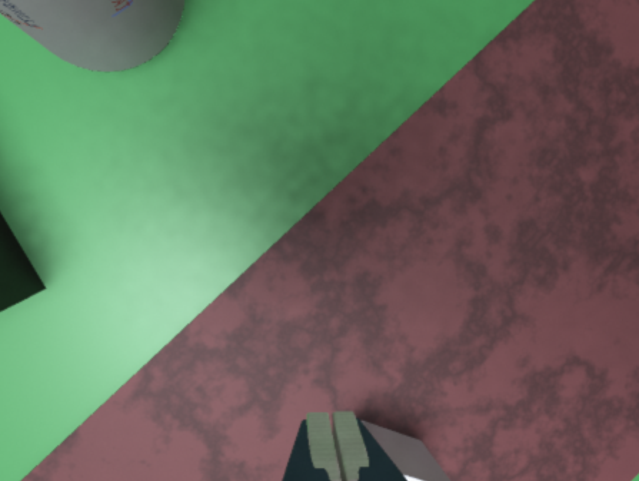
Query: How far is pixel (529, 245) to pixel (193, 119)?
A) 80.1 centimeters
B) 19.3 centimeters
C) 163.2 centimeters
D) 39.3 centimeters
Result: B) 19.3 centimeters
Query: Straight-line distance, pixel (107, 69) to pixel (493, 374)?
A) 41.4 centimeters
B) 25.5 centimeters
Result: B) 25.5 centimeters
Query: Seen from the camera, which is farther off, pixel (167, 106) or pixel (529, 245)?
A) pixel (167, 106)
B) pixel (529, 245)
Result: B) pixel (529, 245)
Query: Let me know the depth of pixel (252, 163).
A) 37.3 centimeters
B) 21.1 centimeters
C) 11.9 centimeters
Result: B) 21.1 centimeters
